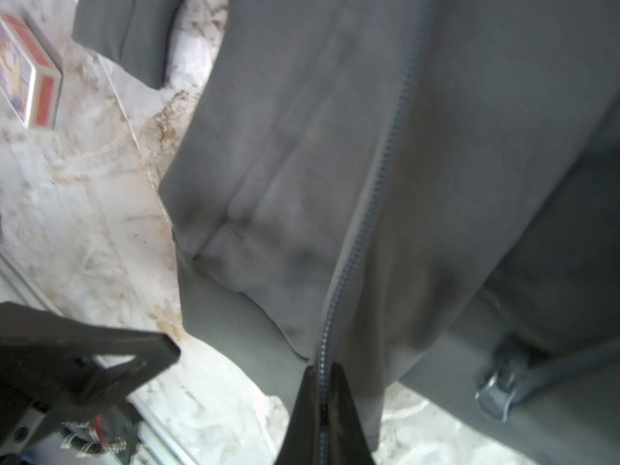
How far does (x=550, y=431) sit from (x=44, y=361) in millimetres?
208

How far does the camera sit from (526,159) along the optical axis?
0.082 meters

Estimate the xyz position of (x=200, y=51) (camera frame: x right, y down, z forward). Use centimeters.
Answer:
(-6.6, -10.4, 16.2)

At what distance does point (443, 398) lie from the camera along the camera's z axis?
0.117m

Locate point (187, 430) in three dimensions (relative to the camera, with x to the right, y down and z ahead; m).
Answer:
(-0.107, 0.163, 0.236)

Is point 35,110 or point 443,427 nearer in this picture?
point 443,427

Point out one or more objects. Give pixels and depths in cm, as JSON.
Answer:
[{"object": "metal zip slider", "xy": [495, 396], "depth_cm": 10.0}]

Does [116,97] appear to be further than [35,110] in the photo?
No

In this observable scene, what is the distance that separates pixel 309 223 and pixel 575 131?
0.096 metres

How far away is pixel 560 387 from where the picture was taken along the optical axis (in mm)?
87

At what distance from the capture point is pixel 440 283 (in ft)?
0.333

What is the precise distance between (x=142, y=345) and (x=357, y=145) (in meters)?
0.120

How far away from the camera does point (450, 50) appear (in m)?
0.083

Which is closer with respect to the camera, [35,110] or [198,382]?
[198,382]

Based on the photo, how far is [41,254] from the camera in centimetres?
33.6

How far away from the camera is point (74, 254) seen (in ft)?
0.961

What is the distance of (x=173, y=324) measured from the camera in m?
0.222

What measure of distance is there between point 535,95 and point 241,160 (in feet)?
0.388
